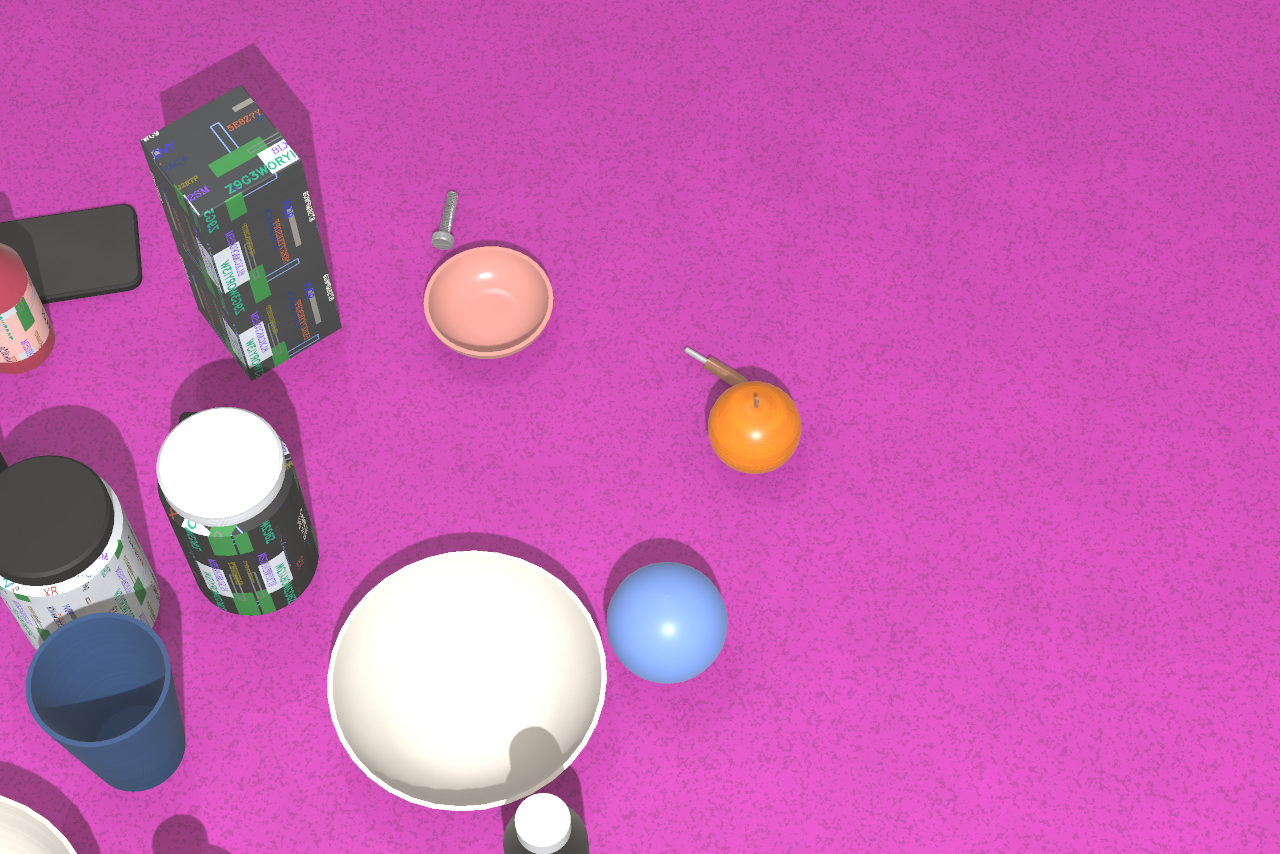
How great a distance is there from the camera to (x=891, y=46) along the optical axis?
155.4 cm

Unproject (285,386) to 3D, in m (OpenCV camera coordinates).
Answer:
(-0.235, -0.027, 1.418)

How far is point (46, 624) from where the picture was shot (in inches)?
49.47

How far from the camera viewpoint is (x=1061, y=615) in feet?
4.383

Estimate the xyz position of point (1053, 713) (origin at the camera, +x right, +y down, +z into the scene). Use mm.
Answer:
(252, 175, 1305)

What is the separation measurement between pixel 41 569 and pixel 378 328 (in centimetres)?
31.9

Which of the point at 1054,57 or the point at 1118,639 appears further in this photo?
the point at 1054,57

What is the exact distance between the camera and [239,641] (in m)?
1.330

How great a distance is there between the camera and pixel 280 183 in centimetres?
127.7

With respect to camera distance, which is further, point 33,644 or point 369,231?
point 369,231

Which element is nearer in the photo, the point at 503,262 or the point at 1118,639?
the point at 1118,639

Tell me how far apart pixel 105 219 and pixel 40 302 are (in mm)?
95

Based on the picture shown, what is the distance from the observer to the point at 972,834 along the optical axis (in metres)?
1.268

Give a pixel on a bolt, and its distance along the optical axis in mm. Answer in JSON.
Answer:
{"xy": [444, 234], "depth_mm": 1458}

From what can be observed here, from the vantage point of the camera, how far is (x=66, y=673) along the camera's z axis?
4.071ft

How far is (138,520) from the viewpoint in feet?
4.497

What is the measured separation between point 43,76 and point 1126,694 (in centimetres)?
87.1

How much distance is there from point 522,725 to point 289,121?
49.1cm
